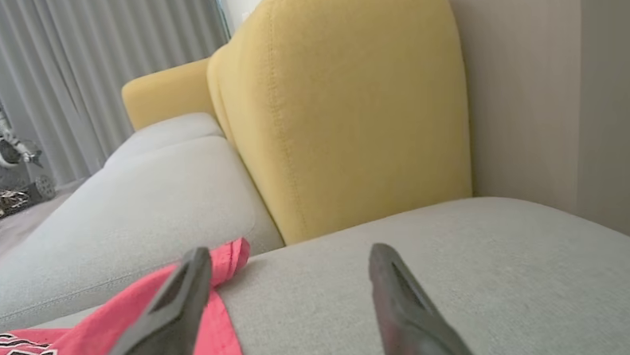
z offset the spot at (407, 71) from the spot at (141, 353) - 486 mm.
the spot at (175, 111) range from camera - 2757 mm.
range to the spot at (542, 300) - 290 mm.
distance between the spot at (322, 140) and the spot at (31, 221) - 2649 mm.
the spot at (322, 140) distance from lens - 549 mm.
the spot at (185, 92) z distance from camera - 2731 mm.
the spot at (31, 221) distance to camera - 2403 mm.
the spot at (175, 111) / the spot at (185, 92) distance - 145 mm.
